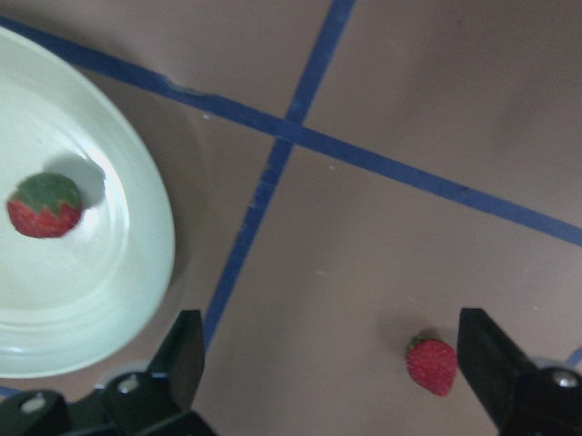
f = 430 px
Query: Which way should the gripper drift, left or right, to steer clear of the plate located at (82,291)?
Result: right
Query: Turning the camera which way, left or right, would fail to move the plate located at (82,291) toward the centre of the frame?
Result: right
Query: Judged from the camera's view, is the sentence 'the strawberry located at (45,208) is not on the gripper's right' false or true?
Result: true
